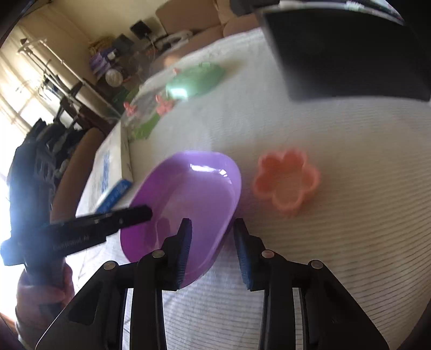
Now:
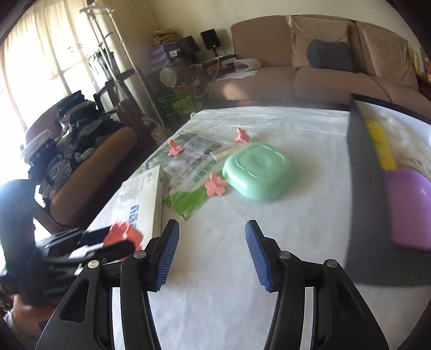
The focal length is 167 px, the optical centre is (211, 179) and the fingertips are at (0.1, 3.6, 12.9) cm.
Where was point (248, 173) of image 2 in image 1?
[183, 80]
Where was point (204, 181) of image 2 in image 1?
[156, 109]
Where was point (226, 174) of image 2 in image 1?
[170, 94]
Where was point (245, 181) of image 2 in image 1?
[183, 87]
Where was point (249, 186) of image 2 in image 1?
[186, 88]
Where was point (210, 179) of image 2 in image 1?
[160, 105]
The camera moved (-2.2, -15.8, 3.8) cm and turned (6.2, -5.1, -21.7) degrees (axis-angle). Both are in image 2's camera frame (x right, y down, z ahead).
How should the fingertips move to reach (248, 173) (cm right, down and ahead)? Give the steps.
Same point in image 1: (183, 80)
Lens distortion: too large to triangulate
Depth ≈ 27.3 cm
Right of the camera = (x − centre x) × depth / focal length = (248 − 211) × 27.3 / 167 = 6.0 cm
Down from the camera = (y − centre y) × depth / focal length = (173 − 179) × 27.3 / 167 = -1.0 cm
Offset = (right, down, depth) − fingertips = (6.0, -1.0, 27.3) − (0.1, 3.6, 12.9) = (5.9, -4.6, 14.4) cm
Is that point where the fingertips would close? no
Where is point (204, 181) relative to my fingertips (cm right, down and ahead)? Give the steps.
Same point in image 1: (156, 109)
Lens distortion: too large to triangulate
Depth ≈ 33.8 cm
Right of the camera = (x − centre x) × depth / focal length = (204 − 211) × 33.8 / 167 = -1.4 cm
Down from the camera = (y − centre y) × depth / focal length = (181 − 179) × 33.8 / 167 = 0.4 cm
Offset = (right, down, depth) − fingertips = (-1.4, 0.4, 33.8) − (0.1, 3.6, 12.9) = (-1.5, -3.2, 20.9) cm
Is that point where the fingertips would close? no
